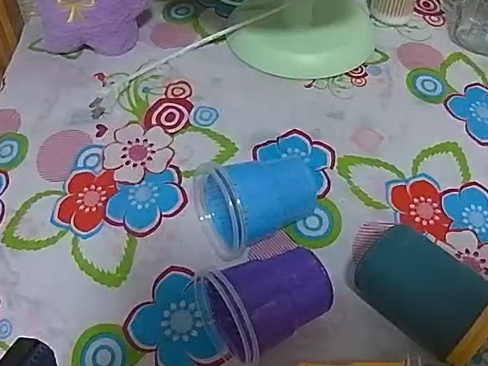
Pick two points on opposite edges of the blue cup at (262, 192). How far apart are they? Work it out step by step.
Physical span ≈ 5.9 cm
Edges: (246, 162), (282, 229)
Span in pixels = sqrt((282 - 246)^2 + (229 - 162)^2) = 76 px
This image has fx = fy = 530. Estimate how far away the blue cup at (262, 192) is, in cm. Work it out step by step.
Depth = focal length * physical span / span in pixels = 530 * 5.9 / 76 = 41.1 cm
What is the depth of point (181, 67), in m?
0.568
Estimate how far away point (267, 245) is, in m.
0.434
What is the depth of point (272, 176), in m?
0.406
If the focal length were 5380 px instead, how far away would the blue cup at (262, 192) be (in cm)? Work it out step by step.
Depth = focal length * physical span / span in pixels = 5380 * 5.9 / 76 = 417.7 cm
